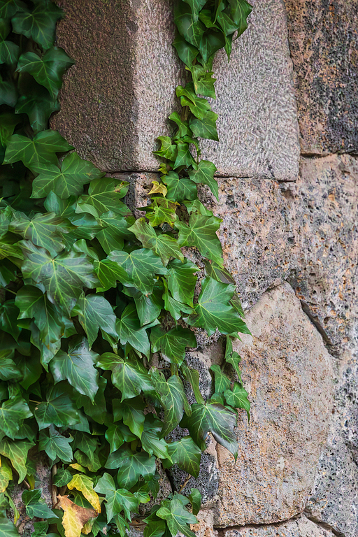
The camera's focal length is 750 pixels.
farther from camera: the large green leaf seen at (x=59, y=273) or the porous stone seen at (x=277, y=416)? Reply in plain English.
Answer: Between the large green leaf seen at (x=59, y=273) and the porous stone seen at (x=277, y=416), the greater distance from the camera belongs to the porous stone.
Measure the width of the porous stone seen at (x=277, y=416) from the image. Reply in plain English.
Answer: In reality, the porous stone seen at (x=277, y=416) is 120 mm wide.
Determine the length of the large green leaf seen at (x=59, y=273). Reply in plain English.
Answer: Along its longest axis, the large green leaf seen at (x=59, y=273) measures 87 mm.
